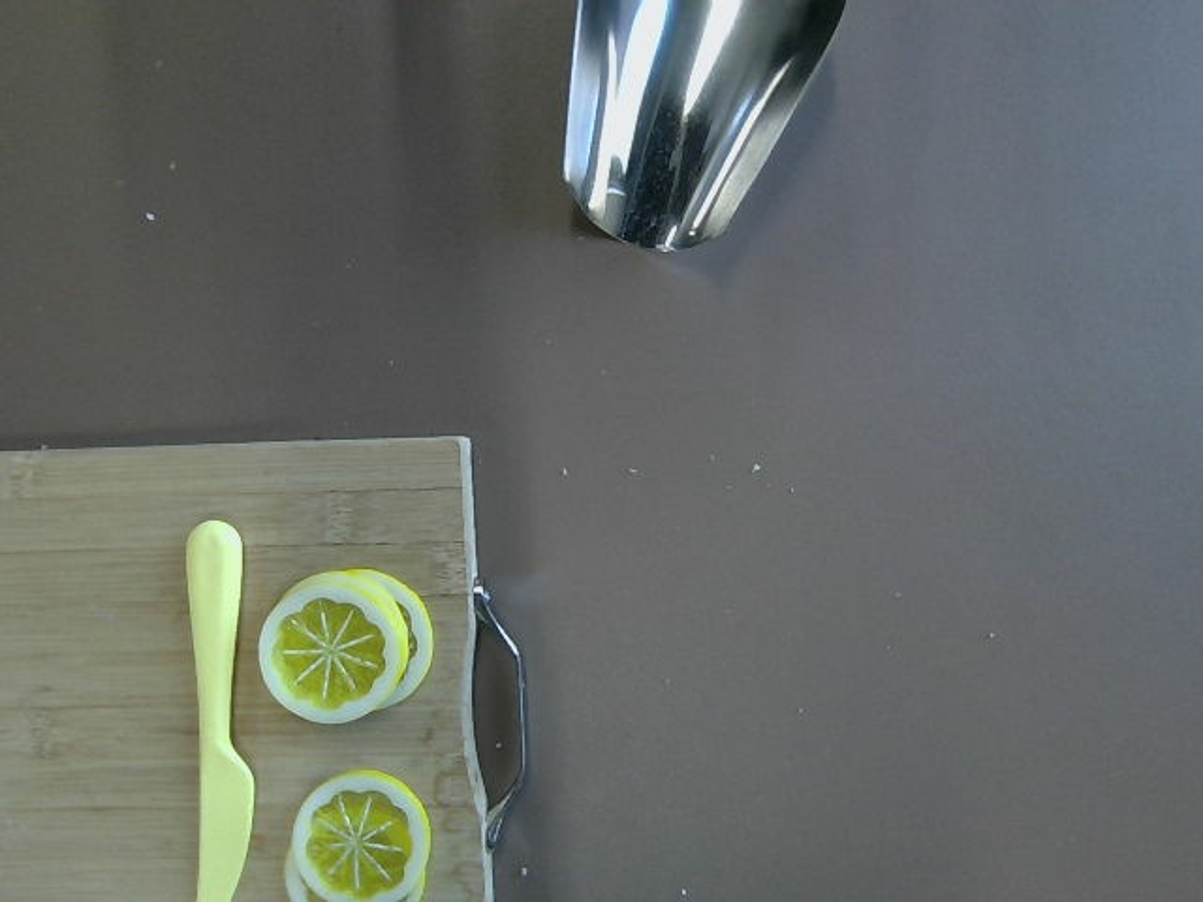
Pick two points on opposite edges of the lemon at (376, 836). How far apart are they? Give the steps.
Actual size ≈ 5.7 cm
Edges: (292, 836), (429, 836)
Size in pixels = 429 − 292 = 137 px
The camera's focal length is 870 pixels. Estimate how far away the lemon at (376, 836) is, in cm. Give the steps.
Distance from the camera = focal length × actual size ÷ size in pixels = 870 × 5.7 ÷ 137 = 36.2 cm
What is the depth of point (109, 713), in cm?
36.8
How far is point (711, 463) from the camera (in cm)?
37.0
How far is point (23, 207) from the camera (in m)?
0.372
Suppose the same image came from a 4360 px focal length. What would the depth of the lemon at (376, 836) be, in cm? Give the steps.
Distance from the camera = focal length × actual size ÷ size in pixels = 4360 × 5.7 ÷ 137 = 181.4 cm
